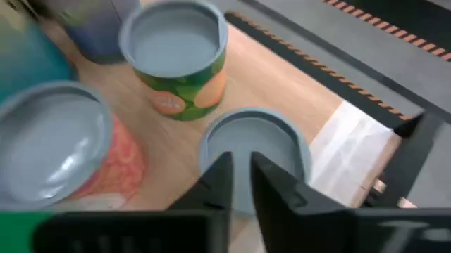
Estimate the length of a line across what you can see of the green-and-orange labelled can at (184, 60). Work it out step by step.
Physical size ≈ 5.8 cm
Endpoints: (125, 58), (223, 62)
Size in pixels = √((223 - 125)² + (62 - 58)²) = 98 px
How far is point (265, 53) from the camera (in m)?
0.212
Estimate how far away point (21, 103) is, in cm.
12.0
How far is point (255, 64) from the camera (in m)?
0.207
